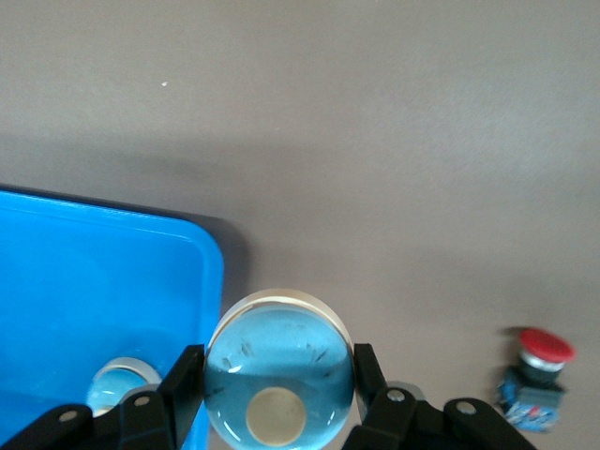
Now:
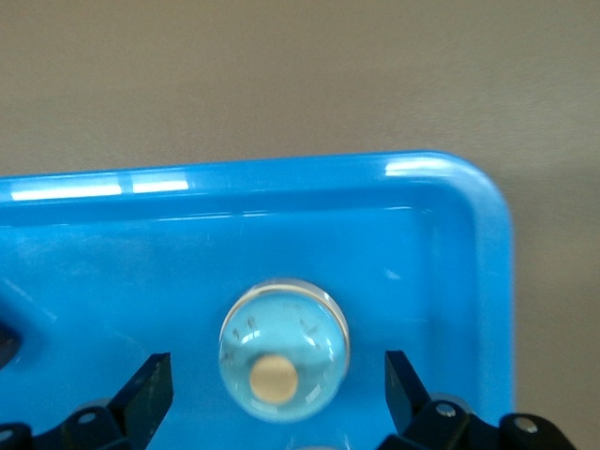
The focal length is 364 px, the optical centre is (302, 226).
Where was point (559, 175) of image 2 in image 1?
[278, 239]
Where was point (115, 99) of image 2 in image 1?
[34, 140]
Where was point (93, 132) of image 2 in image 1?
[19, 156]
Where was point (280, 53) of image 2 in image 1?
[132, 136]
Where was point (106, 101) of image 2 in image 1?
[28, 140]
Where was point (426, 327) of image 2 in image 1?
[195, 305]
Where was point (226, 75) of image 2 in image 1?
[100, 141]
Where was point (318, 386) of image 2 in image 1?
moved
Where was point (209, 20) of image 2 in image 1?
[93, 105]
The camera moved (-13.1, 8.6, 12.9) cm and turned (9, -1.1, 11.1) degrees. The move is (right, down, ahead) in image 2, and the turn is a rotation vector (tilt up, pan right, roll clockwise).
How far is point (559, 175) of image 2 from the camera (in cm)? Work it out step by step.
In image 1: (278, 239)
Lens distortion: small
Without the rotation = (278, 239) rotated by (-9, 1.1, -11.1) degrees = (293, 300)
Disparity in x = 293 - 559 = -266 px
Pixels from centre = 293 - 302 = -9 px
Depth = (focal length * move right - pixels from centre * move ahead) / disparity = (364 * (-13.1) - (-9) * 12.9) / (-266) = (-4768.4 - (-116.1)) / (-266) = -4652.3 / (-266) = 17.5 cm
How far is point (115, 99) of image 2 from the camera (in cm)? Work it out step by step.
In image 1: (34, 140)
Lens distortion: small
Without the rotation = (34, 140) rotated by (-9, 1.1, -11.1) degrees = (42, 250)
Disparity in y = 250 - 99 = 151 px
Pixels from centre = 250 - 226 = 24 px
Depth = (focal length * move down - pixels from centre * move ahead) / disparity = (364 * 8.6 - 24 * 12.9) / 151 = (3130.4 - 309.6) / 151 = 2820.8 / 151 = 18.7 cm
